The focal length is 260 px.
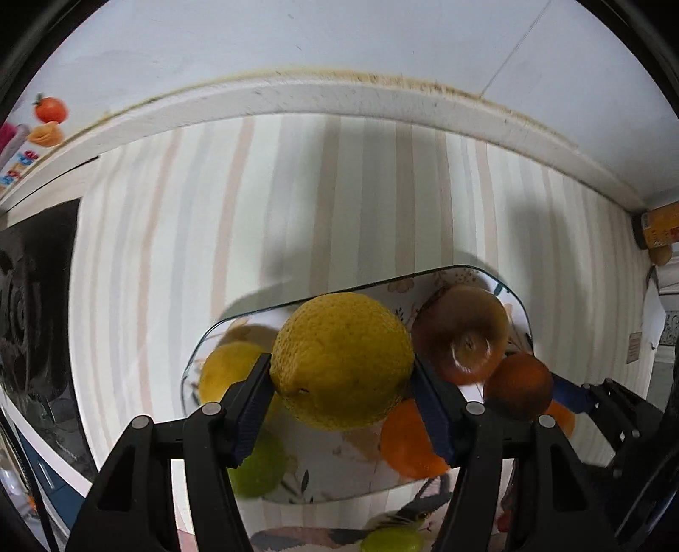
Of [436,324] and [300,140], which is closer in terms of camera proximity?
[436,324]

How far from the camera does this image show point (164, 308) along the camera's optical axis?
185 millimetres

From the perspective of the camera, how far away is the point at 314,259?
0.631ft

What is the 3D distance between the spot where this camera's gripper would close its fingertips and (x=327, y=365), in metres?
0.05

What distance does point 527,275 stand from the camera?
20.0 cm

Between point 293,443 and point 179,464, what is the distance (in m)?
0.13

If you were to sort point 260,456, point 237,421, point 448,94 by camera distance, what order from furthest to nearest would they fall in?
point 448,94, point 260,456, point 237,421

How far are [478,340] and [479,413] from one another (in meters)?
0.07

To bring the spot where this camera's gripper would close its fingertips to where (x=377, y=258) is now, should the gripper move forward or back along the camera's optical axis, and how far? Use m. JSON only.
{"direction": "forward", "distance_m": 0.064}

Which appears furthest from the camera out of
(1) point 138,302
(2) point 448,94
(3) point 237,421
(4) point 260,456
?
(1) point 138,302

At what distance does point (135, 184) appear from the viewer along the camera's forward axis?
18.9 cm

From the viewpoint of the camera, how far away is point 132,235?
0.19 m

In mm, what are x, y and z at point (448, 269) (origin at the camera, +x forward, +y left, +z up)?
(166, -73, 13)

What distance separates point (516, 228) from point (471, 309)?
0.14 meters

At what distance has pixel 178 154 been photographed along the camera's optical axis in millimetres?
192

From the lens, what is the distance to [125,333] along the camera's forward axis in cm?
18.1

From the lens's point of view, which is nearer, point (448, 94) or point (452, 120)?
point (448, 94)

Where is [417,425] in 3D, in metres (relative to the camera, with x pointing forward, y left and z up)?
(0.139, -0.047, -0.084)

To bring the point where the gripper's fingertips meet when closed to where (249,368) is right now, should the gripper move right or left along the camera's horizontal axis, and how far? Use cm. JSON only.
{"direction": "left", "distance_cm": 5.1}

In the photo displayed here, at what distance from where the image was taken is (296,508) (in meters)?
0.18

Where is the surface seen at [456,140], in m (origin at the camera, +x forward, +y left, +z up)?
(0.204, -0.111, 0.142)

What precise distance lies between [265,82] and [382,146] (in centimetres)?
11.6

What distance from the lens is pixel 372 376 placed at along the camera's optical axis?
0.286 ft

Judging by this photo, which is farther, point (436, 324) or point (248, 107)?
point (248, 107)

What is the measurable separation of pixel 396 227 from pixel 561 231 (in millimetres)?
200

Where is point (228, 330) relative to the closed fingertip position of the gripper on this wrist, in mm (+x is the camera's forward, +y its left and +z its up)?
(31, 75, 7)

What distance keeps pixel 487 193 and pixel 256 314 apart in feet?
0.72
